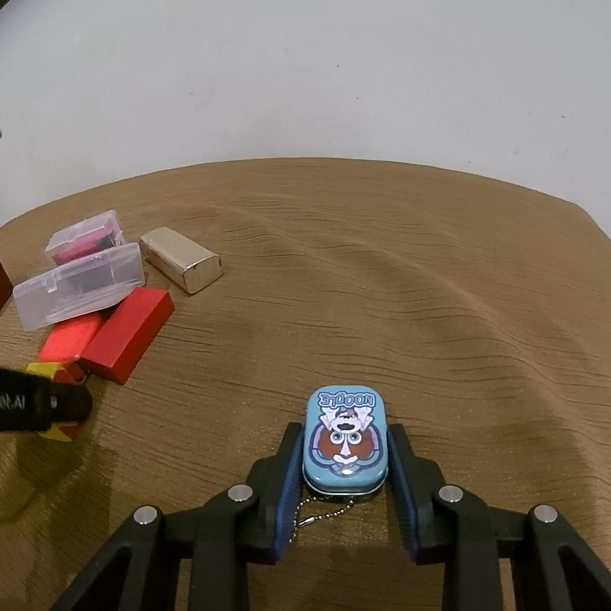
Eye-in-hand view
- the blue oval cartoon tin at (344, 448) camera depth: 10.9 cm
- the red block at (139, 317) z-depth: 16.2 cm
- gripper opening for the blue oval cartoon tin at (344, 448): 3.0 cm
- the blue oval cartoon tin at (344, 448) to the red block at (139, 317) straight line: 14.5 cm
